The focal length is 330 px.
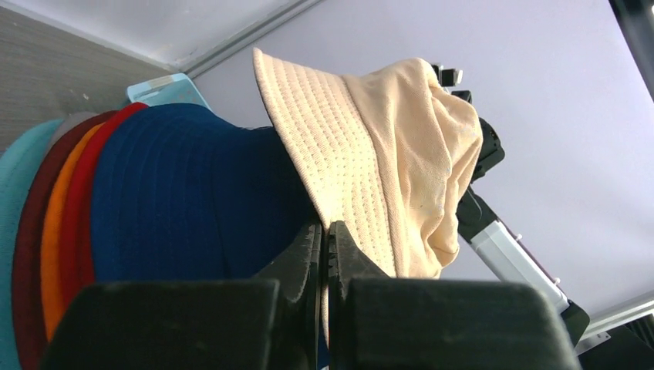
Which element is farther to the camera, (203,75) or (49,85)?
(203,75)

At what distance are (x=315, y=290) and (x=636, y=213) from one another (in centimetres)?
97.9

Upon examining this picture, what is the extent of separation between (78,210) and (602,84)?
0.960 meters

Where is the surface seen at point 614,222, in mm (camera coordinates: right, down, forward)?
(665, 82, 762)

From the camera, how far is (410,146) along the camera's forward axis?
0.581 ft

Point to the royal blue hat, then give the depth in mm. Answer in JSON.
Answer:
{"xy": [186, 200], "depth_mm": 160}

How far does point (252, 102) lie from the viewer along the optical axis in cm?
83.3

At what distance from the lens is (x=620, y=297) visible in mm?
779

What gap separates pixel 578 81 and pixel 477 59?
22.5 centimetres

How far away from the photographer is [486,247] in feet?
1.606

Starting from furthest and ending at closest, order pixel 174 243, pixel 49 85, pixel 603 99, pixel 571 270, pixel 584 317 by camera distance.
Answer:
pixel 571 270, pixel 603 99, pixel 584 317, pixel 49 85, pixel 174 243

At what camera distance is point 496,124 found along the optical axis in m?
0.763

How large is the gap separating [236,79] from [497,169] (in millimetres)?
666

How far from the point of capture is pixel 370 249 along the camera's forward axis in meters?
0.148

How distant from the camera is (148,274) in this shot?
143 mm

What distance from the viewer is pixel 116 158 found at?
0.524 feet

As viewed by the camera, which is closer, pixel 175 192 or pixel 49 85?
pixel 175 192

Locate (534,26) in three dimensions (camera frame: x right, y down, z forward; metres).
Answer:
(0.465, -0.359, 0.737)
